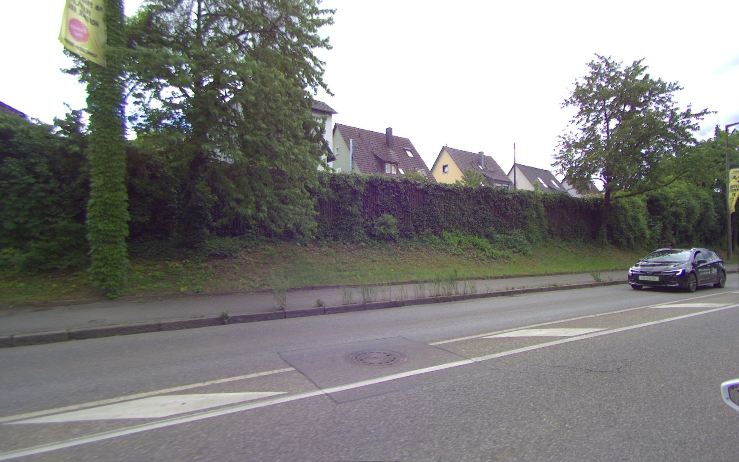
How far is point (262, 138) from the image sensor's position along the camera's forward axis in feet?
32.4

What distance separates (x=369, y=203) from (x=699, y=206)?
2963 centimetres

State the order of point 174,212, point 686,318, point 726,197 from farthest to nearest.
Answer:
1. point 726,197
2. point 174,212
3. point 686,318

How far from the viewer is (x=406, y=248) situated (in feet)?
53.4

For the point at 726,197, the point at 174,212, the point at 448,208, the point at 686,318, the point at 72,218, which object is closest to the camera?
the point at 686,318

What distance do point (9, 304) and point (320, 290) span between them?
6415 mm

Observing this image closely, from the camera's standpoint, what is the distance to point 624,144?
72.5 feet

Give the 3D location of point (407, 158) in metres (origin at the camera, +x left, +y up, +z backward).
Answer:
(-3.95, 8.25, -43.25)

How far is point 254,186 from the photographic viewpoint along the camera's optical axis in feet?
33.7

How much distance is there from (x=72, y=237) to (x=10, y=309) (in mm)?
2871

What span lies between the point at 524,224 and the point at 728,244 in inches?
1230

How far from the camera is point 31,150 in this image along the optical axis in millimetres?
9411

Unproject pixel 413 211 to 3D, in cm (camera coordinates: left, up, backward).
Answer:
(-199, 105, -1832)

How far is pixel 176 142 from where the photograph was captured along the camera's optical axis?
892 cm

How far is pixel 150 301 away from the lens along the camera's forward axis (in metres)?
8.18

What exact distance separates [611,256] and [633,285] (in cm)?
1106

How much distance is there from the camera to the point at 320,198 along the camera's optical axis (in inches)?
624

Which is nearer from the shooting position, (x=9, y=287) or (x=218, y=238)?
(x=9, y=287)

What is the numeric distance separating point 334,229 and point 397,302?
6.90 meters

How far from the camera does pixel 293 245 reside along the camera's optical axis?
13.9 m

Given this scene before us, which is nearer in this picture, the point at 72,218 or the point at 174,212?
the point at 72,218

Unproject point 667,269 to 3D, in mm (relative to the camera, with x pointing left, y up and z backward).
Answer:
(-10138, -1188, -13019)
